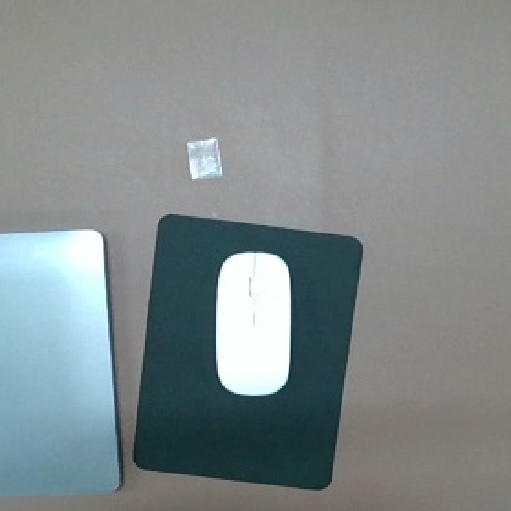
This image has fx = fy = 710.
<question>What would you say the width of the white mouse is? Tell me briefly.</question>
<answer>The white mouse measures 0.058 m across.</answer>
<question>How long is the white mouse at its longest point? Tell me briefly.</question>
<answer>The length of the white mouse is about 0.114 m.</answer>
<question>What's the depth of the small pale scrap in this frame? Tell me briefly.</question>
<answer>The depth of the small pale scrap is 0.553 m.</answer>
